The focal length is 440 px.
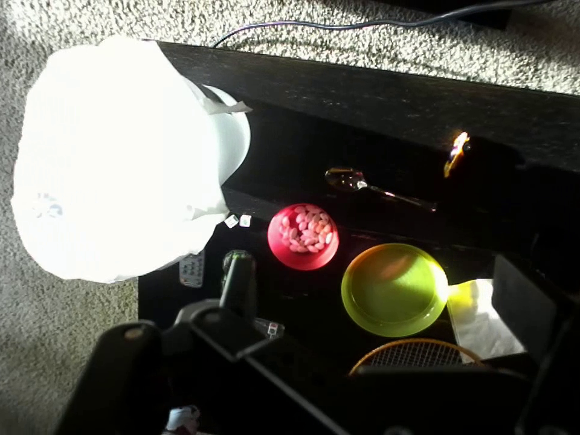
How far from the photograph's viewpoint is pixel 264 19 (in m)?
1.122

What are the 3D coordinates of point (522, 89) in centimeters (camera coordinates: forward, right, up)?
(67.5, 35.5, 19.6)

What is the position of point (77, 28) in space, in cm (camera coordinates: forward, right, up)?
(121.8, -58.1, 51.6)

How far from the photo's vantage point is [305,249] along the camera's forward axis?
31.06 inches

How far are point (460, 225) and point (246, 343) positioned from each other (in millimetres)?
722

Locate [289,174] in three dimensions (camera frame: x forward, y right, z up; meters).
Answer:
(0.782, -0.001, 0.076)

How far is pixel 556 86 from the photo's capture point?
3.591 feet

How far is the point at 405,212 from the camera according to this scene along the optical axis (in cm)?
76.8

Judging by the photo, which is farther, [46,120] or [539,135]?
[539,135]

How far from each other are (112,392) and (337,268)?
74.5 cm

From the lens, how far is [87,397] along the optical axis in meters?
0.088

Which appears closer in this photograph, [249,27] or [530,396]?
[530,396]

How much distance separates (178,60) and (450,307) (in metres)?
0.652

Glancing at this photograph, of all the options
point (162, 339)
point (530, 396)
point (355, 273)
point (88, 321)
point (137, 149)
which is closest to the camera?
point (530, 396)

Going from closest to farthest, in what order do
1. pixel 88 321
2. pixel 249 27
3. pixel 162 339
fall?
pixel 162 339, pixel 249 27, pixel 88 321

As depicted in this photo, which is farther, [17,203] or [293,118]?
[293,118]

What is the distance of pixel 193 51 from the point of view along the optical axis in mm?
744

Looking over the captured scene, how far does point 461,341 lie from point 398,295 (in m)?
0.150

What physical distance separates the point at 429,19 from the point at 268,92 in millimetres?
527

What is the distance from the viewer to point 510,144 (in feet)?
2.310

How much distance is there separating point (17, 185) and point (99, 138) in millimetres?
116

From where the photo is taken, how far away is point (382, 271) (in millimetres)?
810

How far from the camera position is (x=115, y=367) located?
9.7cm
